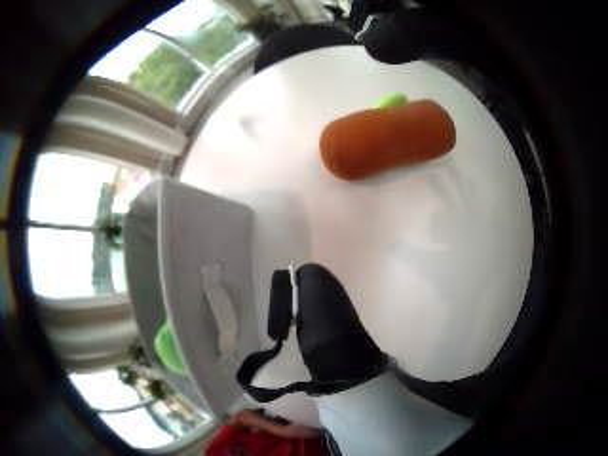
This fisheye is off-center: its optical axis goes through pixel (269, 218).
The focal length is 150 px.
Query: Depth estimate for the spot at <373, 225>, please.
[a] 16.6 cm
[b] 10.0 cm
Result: a
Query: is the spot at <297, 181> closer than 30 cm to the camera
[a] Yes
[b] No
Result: a
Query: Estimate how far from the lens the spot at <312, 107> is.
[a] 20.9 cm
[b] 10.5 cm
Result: a
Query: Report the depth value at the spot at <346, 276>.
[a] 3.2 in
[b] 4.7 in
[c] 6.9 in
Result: c
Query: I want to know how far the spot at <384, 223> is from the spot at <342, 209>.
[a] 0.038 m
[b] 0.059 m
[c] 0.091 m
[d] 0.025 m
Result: b
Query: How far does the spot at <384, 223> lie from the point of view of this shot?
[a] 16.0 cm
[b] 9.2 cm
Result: a
